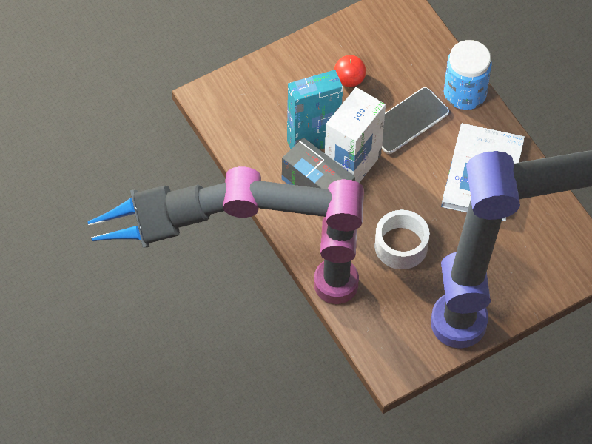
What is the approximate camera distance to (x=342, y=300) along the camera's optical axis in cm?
386.7

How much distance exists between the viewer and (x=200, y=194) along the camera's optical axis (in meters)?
3.709

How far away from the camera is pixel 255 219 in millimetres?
3979

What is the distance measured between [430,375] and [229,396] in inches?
31.05

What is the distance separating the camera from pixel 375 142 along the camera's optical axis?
3.959m

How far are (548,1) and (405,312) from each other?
137.3cm

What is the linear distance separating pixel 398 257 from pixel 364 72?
0.401 m

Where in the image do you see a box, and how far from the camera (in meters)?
(312,107), 3.906 meters

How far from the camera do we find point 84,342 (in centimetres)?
456.1

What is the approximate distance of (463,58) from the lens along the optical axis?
157.48 inches

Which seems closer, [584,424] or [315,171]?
[315,171]

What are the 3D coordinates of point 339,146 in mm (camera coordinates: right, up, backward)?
(77, 134, -3899)

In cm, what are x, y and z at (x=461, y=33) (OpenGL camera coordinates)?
(37.4, 42.6, -496.3)

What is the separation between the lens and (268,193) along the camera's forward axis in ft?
12.046

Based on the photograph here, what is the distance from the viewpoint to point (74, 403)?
4.490 meters

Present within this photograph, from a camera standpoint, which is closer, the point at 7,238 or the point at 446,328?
the point at 446,328

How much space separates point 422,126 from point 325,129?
19.7 centimetres

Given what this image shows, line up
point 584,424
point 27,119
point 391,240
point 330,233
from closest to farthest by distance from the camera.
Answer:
point 330,233
point 391,240
point 584,424
point 27,119
